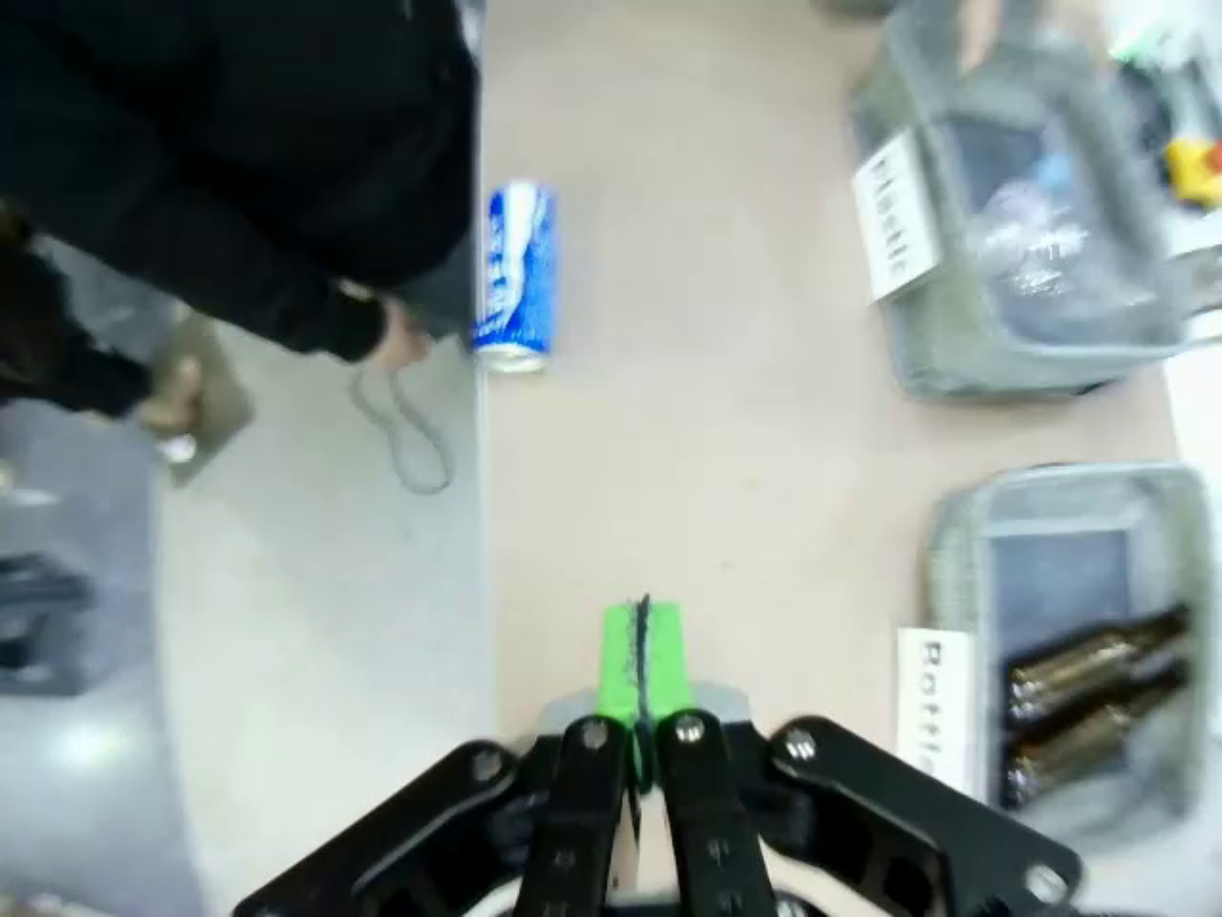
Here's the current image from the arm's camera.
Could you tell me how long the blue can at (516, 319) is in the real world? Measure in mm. 140
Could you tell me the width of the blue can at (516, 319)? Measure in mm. 49
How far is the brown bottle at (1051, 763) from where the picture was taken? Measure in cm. 39.0
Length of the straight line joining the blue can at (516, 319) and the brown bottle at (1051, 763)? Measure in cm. 49.1
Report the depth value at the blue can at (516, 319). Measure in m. 0.458
